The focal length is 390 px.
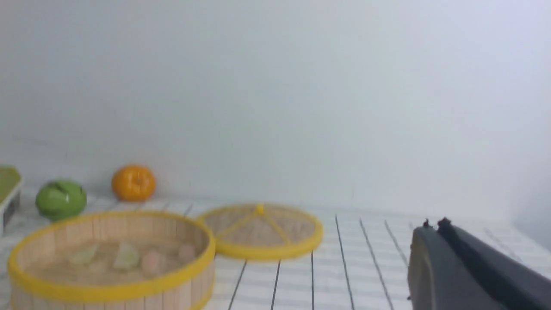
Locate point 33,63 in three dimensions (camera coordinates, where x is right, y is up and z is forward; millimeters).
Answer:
(-484, 192, 757)

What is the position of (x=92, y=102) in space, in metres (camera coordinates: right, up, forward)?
(-0.374, 0.117, 0.768)

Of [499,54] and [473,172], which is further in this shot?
[473,172]

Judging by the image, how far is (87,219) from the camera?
522mm

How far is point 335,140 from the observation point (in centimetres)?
75.4

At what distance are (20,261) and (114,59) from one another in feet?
1.47

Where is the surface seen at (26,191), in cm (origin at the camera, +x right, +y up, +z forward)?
(-50.2, -5.8, 76.4)

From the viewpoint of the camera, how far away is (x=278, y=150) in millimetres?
768

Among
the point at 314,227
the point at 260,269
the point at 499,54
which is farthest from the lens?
the point at 499,54

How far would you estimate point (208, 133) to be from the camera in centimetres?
76.8

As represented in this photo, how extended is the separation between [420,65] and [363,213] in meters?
0.31

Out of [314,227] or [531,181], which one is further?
[531,181]

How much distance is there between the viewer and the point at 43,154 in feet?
2.65

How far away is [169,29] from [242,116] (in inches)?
8.03

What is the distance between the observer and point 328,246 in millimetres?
647

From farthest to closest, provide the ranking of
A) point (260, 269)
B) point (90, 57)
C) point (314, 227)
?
point (90, 57) → point (314, 227) → point (260, 269)

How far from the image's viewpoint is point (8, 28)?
0.74 m

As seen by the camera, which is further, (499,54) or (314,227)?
(499,54)

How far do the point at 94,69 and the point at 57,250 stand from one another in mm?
397

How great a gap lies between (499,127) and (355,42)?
0.31 metres

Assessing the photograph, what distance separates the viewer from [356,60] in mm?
709

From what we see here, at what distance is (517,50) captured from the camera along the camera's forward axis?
685 mm

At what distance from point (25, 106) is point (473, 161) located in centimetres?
88.3
